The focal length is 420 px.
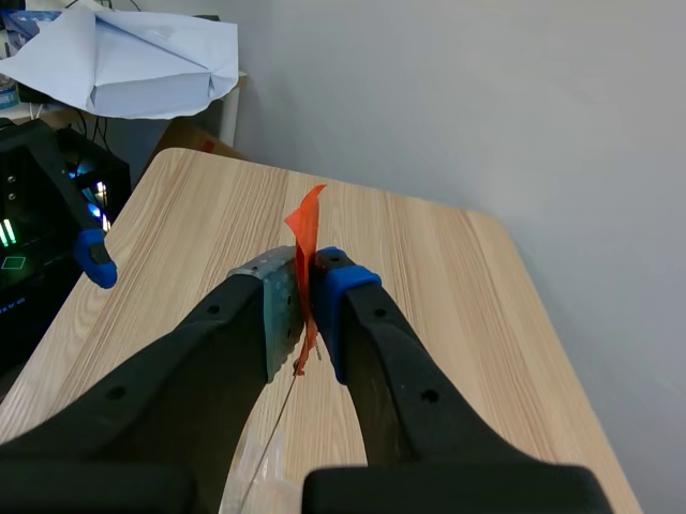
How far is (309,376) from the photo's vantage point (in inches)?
17.02

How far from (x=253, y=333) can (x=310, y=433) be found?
32.8cm

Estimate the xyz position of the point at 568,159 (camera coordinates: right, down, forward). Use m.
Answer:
(0.343, -0.149, 0.650)

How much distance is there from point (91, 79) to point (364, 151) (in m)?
0.48

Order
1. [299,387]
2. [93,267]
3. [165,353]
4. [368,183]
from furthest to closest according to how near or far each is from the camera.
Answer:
[368,183], [299,387], [93,267], [165,353]

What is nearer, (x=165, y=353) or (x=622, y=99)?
(x=165, y=353)

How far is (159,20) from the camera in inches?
29.63

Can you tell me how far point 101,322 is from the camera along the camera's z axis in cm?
41.4

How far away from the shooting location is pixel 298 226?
12.0 centimetres

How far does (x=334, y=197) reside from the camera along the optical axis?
67.9 centimetres

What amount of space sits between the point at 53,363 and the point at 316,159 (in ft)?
2.19

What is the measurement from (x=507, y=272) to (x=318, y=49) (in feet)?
1.76

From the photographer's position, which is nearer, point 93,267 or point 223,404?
point 223,404

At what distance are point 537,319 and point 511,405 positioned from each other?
0.548 feet

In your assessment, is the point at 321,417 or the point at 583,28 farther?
the point at 583,28

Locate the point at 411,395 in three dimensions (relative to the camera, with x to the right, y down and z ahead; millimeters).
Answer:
(10, 22, 65)

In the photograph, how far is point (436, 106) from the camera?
28.47 inches

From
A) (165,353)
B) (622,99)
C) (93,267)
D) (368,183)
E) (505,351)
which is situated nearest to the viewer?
(165,353)

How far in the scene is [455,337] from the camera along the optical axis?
0.53 m

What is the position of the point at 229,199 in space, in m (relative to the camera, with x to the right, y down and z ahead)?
(-0.172, -0.079, 0.605)

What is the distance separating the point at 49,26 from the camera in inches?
25.01

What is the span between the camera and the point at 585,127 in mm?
617

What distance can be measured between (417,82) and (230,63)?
34.6 centimetres
